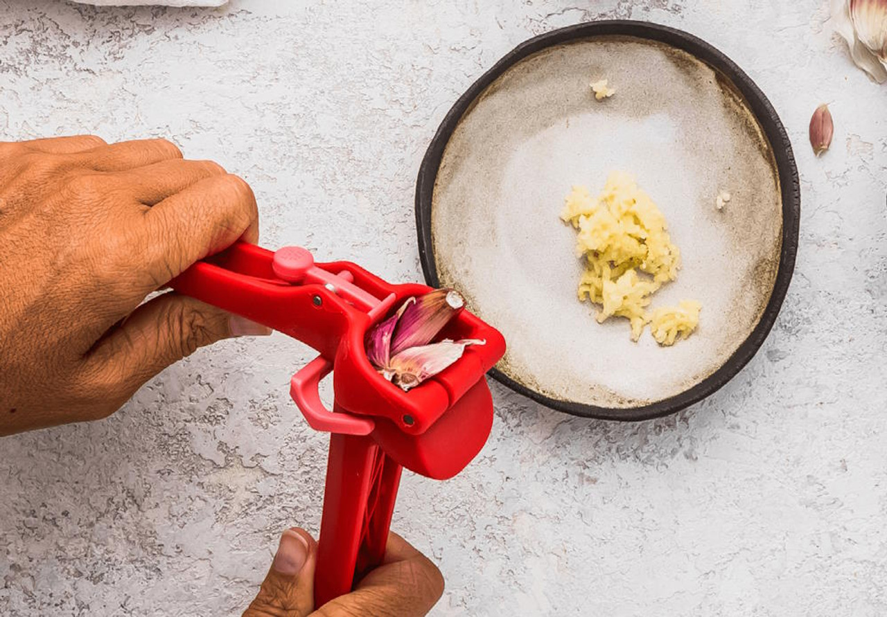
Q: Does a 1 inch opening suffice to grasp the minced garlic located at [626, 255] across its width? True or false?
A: false
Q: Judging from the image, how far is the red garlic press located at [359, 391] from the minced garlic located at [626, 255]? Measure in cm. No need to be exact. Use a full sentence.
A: The direct distance between the red garlic press located at [359, 391] and the minced garlic located at [626, 255] works out to 21 centimetres.
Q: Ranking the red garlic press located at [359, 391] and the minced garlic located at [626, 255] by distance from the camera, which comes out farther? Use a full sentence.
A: Depth comparison of the red garlic press located at [359, 391] and the minced garlic located at [626, 255]: the farther is the minced garlic.
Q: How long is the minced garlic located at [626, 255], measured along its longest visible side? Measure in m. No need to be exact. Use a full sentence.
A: The maximum extent of the minced garlic located at [626, 255] is roughly 0.09 metres.
